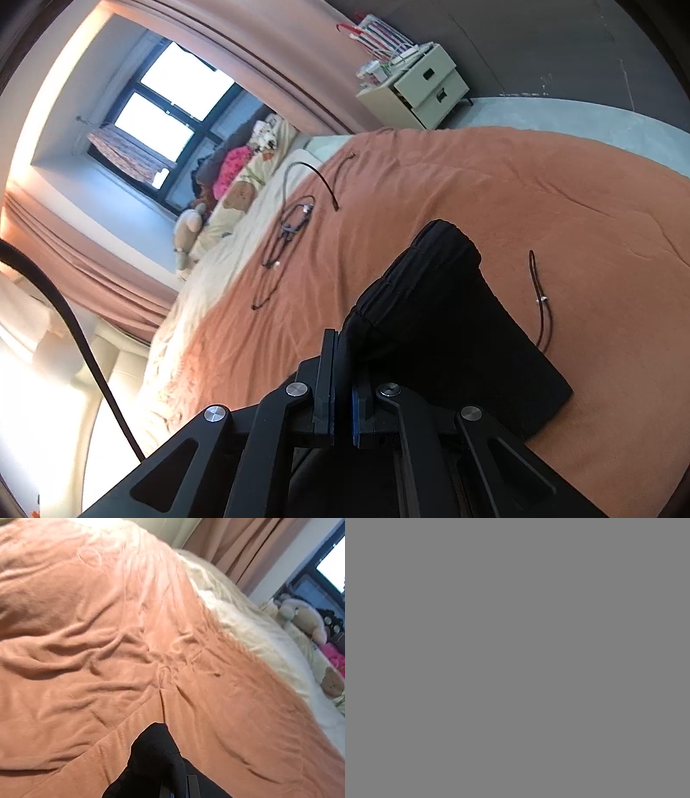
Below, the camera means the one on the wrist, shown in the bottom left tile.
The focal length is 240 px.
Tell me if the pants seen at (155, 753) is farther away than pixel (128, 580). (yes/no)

No.

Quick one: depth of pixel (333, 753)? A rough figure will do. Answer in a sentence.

Pixel (333, 753) sits about 65 centimetres away.

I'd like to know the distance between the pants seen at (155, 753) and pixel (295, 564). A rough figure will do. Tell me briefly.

~151 centimetres

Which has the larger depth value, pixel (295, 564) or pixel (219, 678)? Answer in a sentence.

Pixel (295, 564), it's more distant.

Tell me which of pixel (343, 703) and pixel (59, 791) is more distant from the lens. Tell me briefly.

Pixel (343, 703).

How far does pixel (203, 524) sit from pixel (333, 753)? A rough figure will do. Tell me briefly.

About 135 centimetres.

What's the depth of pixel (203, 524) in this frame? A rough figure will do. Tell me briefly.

Maybe 129 centimetres.

